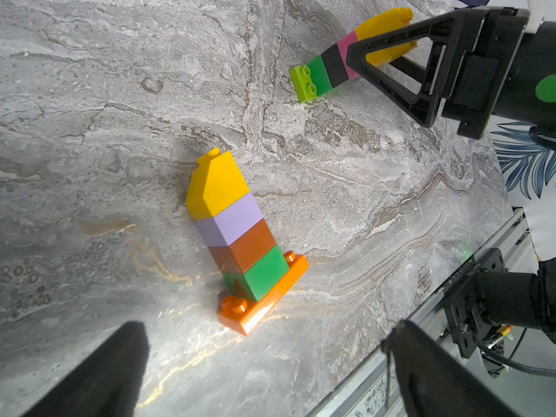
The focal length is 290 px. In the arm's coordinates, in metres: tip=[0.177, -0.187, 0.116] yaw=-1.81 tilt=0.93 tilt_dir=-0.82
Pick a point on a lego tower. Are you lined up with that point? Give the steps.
Lego tower: pixel (238, 237)
Spot straight below the gripper: (166, 300)
Error right in the image ~ 0.034 m
Error up in the image ~ 0.035 m
Image right, in the arm's axes = (cos(yaw), sin(yaw)) = (cos(-1.81), sin(-1.81)) = (-0.237, -0.972)
Image up, in the arm's axes = (-sin(yaw), cos(yaw)) = (0.972, -0.237)
Move = error right * image right + error up * image up = 0.034 * (-0.237, -0.972) + 0.035 * (0.972, -0.237) = (0.026, -0.041) m
Target = tip + move = (0.177, -0.187) + (0.026, -0.041) = (0.203, -0.228) m
Length of the move = sqrt(0.026**2 + (-0.041)**2) = 0.049 m
Lined up (within 0.02 m)? 0.049 >= 0.02, so no
